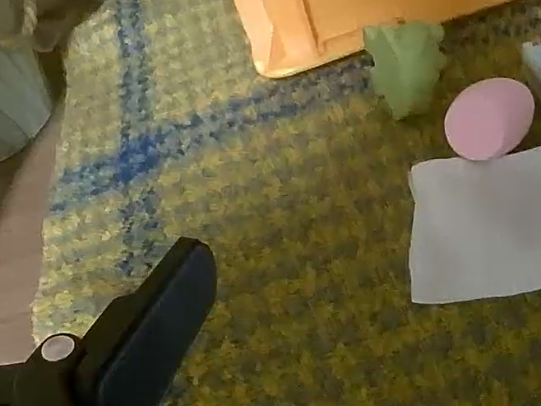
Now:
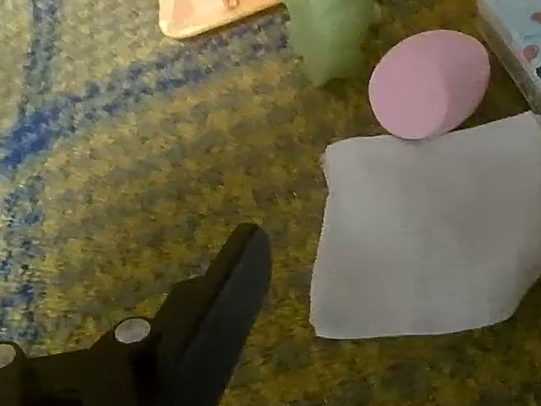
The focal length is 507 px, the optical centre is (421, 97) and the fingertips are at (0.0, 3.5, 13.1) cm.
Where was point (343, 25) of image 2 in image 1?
[421, 74]
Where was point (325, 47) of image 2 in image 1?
[408, 91]
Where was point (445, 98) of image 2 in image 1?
[502, 130]
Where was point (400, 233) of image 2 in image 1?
[470, 229]
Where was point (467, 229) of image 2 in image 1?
[519, 224]
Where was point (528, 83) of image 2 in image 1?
out of view
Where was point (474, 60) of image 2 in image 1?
[523, 100]
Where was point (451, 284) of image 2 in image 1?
[509, 264]
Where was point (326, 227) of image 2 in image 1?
[415, 226]
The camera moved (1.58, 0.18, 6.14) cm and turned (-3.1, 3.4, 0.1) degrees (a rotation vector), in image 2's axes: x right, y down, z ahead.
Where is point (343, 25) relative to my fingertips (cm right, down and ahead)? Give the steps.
Match in image 1: (421, 74)
Lens distortion: small
With the camera's turn undone = (421, 74) rotated by (3.1, -3.4, -0.1) degrees = (391, 46)
Disparity in x = 391 − 343 = 48 px
Pixels from centre = 391 − 421 = -30 px
Depth = (focal length × move right − pixels from centre × move ahead) ÷ disparity = (507 × 1.58 − (-30) × 6.14) ÷ 48 = (801.06 − (-184.2)) ÷ 48 = 985.26 ÷ 48 = 20.5 cm
Right of the camera = (x − centre x) × depth ÷ focal length = (343 − 421) × 20.5 ÷ 507 = -3.2 cm
Down from the camera = (y − centre y) × depth ÷ focal length = (25 − 97) × 20.5 ÷ 507 = -2.9 cm
From the fingertips = (right, down, depth) − fingertips = (-3.2, -2.9, 20.5) − (0.0, 3.5, 13.1) = (-3.2, -6.4, 7.4) cm
Would the fingertips close on that exact spot? no
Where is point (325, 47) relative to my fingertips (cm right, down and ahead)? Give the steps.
Match in image 1: (408, 91)
Lens distortion: small
With the camera's turn undone = (408, 91) rotated by (3.1, -3.4, -0.1) degrees = (378, 63)
Disparity in x = 378 − 325 = 53 px
Pixels from centre = 378 − 421 = -43 px
Depth = (focal length × move right − pixels from centre × move ahead) ÷ disparity = (507 × 1.58 − (-43) × 6.14) ÷ 53 = (801.06 − (-264.02)) ÷ 53 = 1065.08 ÷ 53 = 20.1 cm
Right of the camera = (x − centre x) × depth ÷ focal length = (325 − 421) × 20.1 ÷ 507 = -3.8 cm
Down from the camera = (y − centre y) × depth ÷ focal length = (47 − 97) × 20.1 ÷ 507 = -2.0 cm
From the fingertips = (right, down, depth) − fingertips = (-3.8, -2.0, 20.1) − (0.0, 3.5, 13.1) = (-3.8, -5.5, 7.0) cm
Would the fingertips close on that exact spot? no
